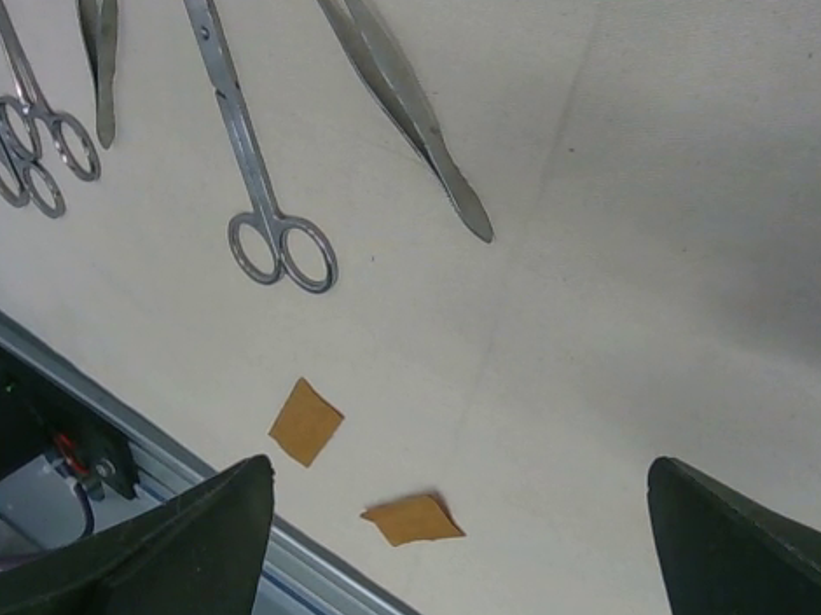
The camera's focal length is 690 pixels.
Teleop check — nudging the hand 7.1 centimetres forward, would it still be short of the scissors @ (264,217)?
Answer:
Yes
How far should the end effector advance along its axis to be level with the tweezers @ (369,46)?
Answer:
9.9 centimetres
Should the hand be moved left or right to match up with the tweezers @ (369,46)?
Answer:
Left
